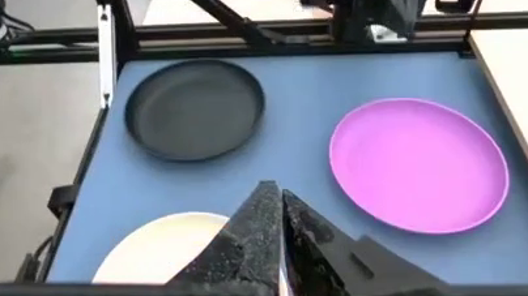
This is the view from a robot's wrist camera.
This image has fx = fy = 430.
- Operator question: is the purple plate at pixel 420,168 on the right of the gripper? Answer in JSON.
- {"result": true}
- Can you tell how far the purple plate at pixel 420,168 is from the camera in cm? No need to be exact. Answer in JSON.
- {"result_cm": 49}
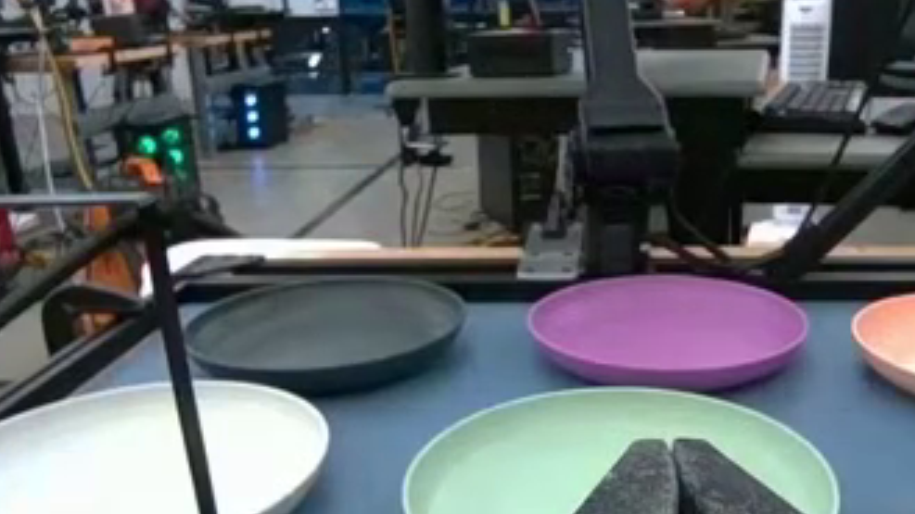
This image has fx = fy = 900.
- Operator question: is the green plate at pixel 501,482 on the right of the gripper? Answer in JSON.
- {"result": false}
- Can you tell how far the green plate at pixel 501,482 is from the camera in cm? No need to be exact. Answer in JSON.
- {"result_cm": 45}
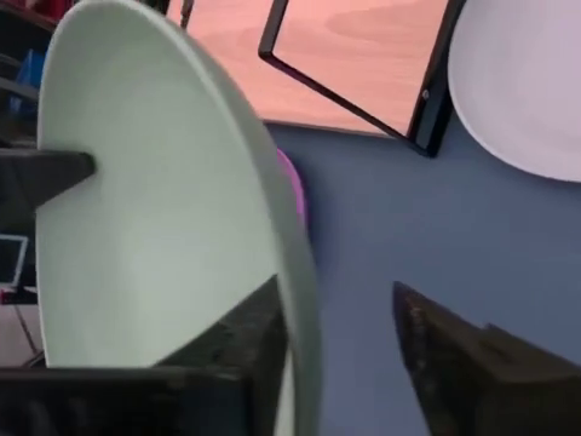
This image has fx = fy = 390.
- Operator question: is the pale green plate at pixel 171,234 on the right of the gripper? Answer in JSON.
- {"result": false}
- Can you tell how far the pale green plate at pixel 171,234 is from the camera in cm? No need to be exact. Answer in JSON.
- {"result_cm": 17}
